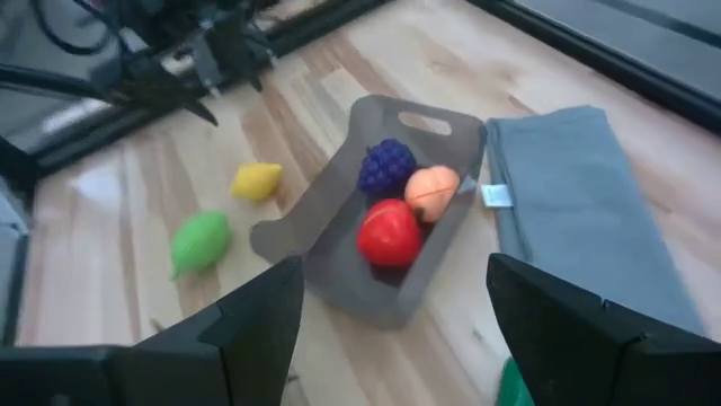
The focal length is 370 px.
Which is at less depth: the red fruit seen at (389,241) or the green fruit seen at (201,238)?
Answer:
The red fruit.
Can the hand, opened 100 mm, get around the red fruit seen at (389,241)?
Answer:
Yep.
